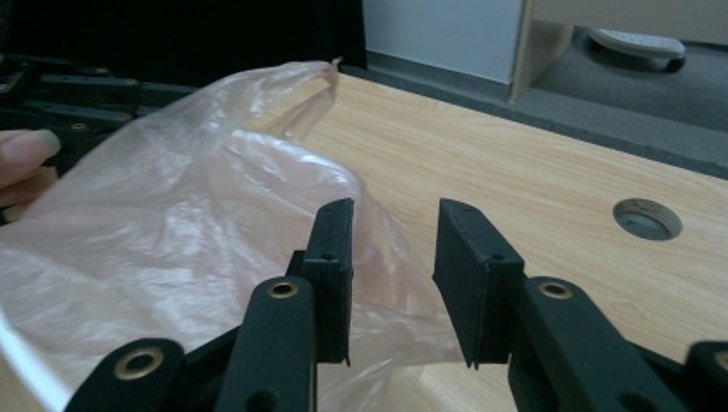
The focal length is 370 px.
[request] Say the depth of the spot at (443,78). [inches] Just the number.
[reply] 64.3
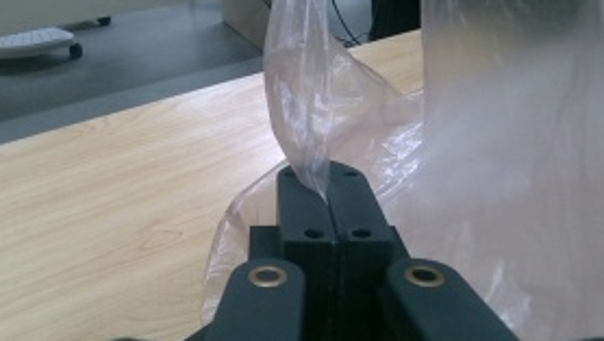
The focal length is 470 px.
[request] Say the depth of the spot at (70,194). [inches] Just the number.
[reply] 14.0
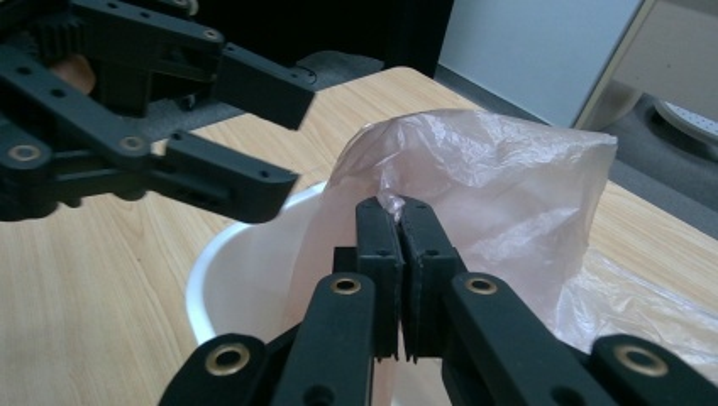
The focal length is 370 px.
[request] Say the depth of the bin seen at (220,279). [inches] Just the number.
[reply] 5.9
